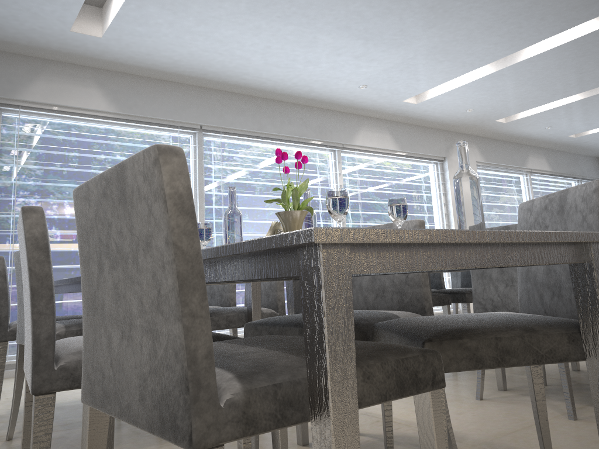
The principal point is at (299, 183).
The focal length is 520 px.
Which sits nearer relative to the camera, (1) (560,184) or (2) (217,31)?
(2) (217,31)

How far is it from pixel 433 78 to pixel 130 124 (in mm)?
2976

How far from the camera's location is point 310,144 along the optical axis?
5.83 metres

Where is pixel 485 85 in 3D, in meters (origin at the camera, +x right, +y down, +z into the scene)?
(1.97, -1.04, 5.46)

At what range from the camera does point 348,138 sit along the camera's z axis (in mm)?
6048

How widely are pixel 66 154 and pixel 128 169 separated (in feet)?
13.3

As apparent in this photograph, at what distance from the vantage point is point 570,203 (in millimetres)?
1232

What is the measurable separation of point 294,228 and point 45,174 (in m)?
3.64

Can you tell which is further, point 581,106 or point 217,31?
point 581,106

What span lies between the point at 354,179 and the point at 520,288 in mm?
4769

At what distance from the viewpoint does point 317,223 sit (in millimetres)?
5780

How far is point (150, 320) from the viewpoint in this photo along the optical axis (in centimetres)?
70

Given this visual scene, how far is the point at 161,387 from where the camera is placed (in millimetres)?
669

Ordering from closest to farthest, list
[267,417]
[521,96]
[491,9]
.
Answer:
[267,417] < [491,9] < [521,96]

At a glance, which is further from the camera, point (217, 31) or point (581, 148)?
point (581, 148)

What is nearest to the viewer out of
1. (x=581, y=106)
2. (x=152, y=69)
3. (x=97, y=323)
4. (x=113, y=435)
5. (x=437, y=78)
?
(x=97, y=323)

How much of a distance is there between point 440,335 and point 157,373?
0.59 metres

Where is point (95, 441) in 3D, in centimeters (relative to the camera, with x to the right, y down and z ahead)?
(-35, 45, 89)

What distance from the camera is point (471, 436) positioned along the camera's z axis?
1826 millimetres

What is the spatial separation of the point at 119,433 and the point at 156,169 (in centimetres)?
186

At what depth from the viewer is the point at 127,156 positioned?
470cm

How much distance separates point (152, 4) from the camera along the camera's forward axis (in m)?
3.57

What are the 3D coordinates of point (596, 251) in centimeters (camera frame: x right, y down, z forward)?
(60, 14, 105)
